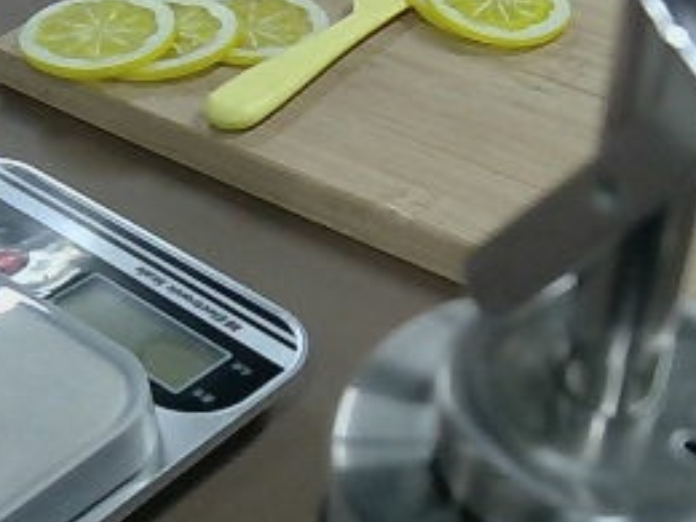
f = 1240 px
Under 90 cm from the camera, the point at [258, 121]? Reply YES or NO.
YES
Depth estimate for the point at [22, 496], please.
~27.3 cm
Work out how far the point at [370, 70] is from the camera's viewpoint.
~46.8 cm
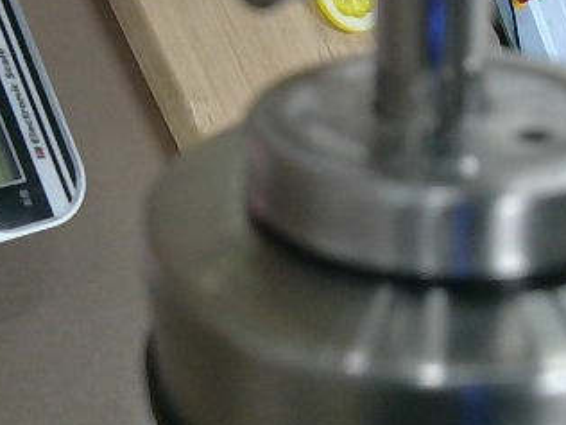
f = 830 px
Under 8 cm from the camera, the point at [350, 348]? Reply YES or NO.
NO
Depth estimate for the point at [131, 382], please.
~31.7 cm
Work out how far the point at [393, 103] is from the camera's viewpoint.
~21.2 cm
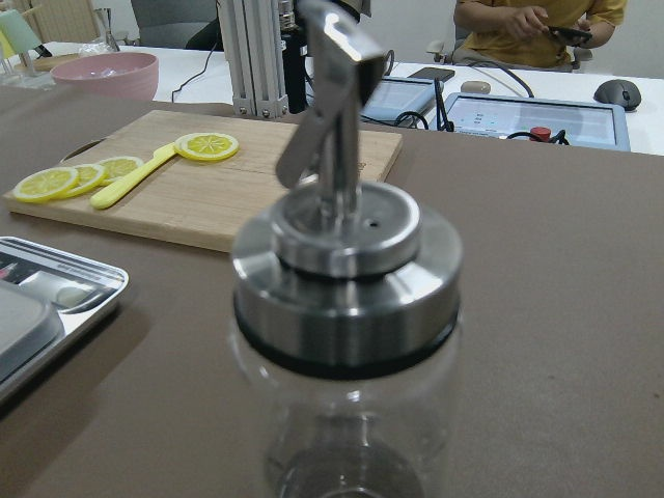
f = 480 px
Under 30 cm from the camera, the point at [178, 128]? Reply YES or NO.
NO
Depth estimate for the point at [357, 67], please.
~9.1 cm
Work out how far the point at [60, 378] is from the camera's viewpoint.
~28.6 cm
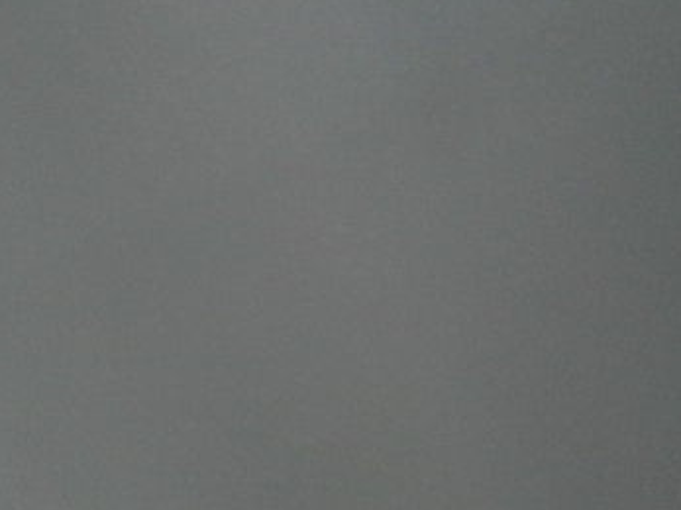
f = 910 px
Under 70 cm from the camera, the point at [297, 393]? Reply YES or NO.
YES
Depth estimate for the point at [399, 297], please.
~36.9 cm
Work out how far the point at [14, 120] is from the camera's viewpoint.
~36.6 cm
